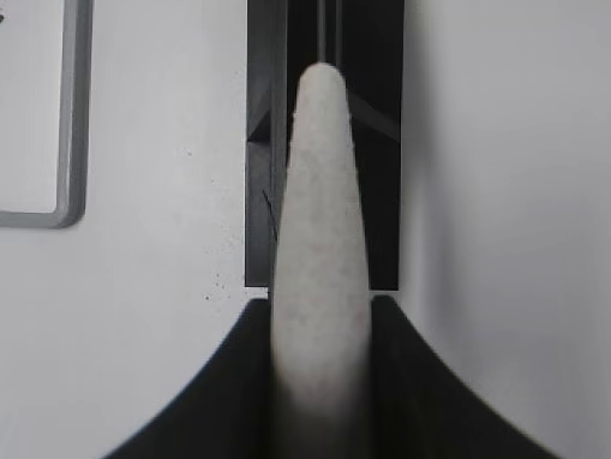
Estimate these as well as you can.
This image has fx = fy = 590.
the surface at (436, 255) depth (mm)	299
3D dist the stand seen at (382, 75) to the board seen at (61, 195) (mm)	174
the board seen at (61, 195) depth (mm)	308
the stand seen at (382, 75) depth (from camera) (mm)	292
